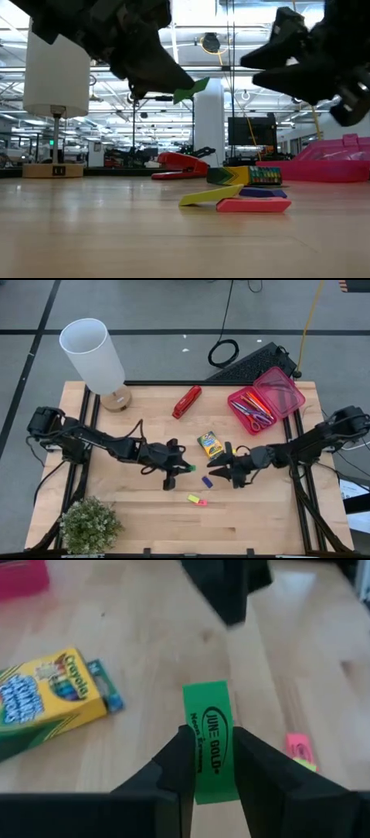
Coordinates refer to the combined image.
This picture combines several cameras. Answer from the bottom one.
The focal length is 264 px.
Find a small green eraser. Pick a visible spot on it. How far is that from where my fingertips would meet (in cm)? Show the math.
Where the fingertips would meet: pixel (215, 739), depth ≈ 11.0 cm
Small green eraser: pixel (211, 740), depth ≈ 10.2 cm
Ahead = object depth - fingertip depth = 10.2 - 11.0 = -0.8 cm
Right of the fingertips ≈ -0.2 cm
Down from the fingertips ≈ -0.1 cm
Distance = sqrt(ahead^2 + right^2 + down^2) = sqrt((-0.8)^2 + (-0.2)^2 + (-0.1)^2) = 0.8 cm
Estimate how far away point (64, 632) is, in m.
0.306
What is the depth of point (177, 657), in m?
0.300
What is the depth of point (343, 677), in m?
0.308
